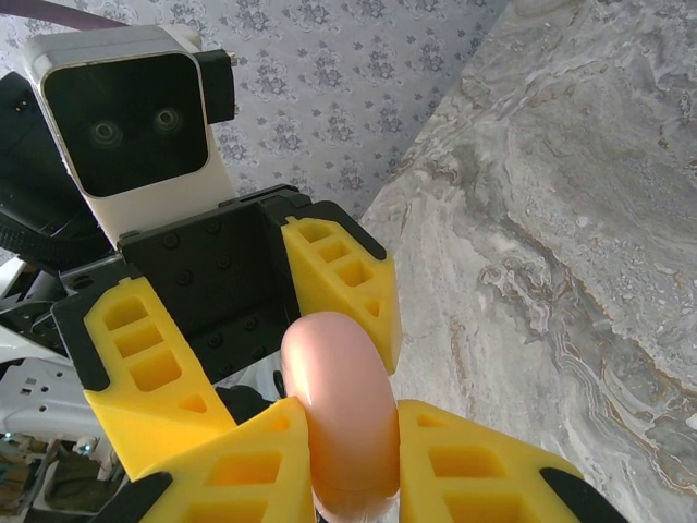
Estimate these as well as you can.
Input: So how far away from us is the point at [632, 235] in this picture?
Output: 0.326 meters
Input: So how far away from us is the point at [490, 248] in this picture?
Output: 0.443 meters
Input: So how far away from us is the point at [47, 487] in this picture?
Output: 2.579 meters
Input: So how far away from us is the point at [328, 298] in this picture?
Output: 0.125 meters
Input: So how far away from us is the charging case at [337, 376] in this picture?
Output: 0.084 meters
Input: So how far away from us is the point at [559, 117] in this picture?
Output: 0.442 meters
